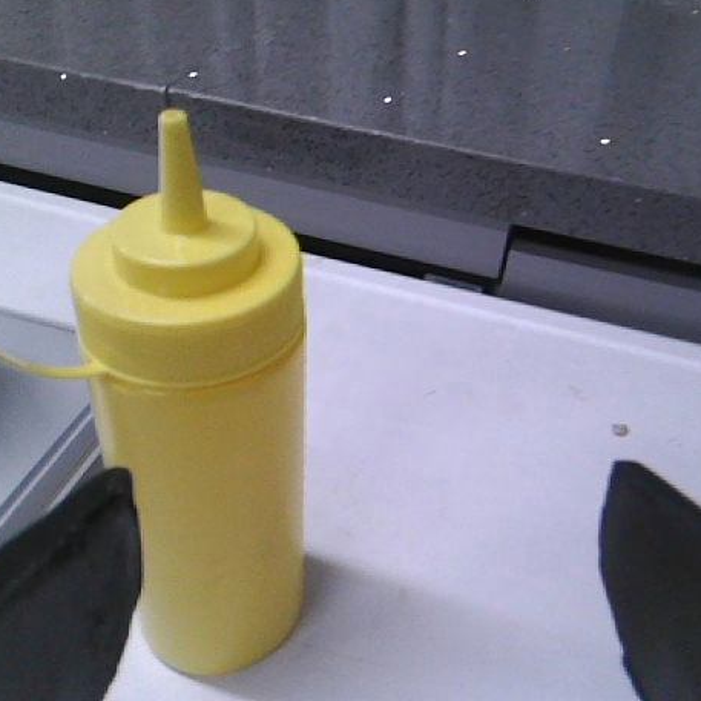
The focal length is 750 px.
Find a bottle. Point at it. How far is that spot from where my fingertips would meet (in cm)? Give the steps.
Where the fingertips would meet: pixel (388, 522), depth ≈ 11.7 cm
Bottle: pixel (184, 286), depth ≈ 18.8 cm
Ahead = object depth − fingertip depth = 18.8 − 11.7 = 7.1 cm
Right of the fingertips ≈ -4.9 cm
Down from the fingertips ≈ -3.9 cm
Distance = √(ahead² + right² + down²) = √(7.1² + (-4.9)² + (-3.9)²) = 9.5 cm
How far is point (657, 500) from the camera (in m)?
0.10
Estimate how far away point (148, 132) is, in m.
0.49
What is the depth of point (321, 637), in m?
0.29
